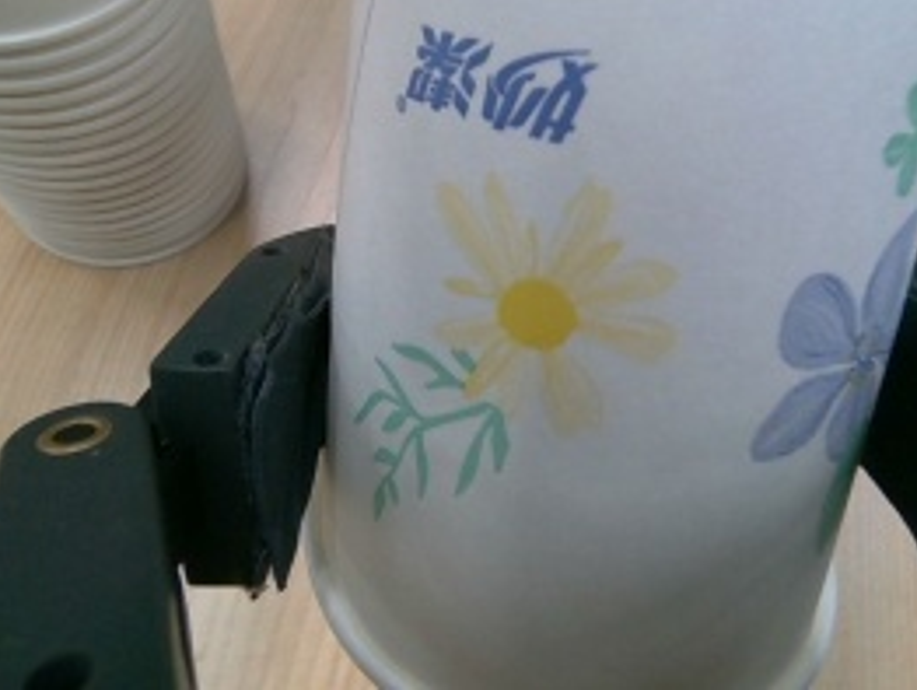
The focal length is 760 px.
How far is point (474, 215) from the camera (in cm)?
6.6
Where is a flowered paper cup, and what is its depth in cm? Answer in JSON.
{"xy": [666, 26], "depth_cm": 5.8}
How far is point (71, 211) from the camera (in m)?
0.20
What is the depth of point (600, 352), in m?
0.07
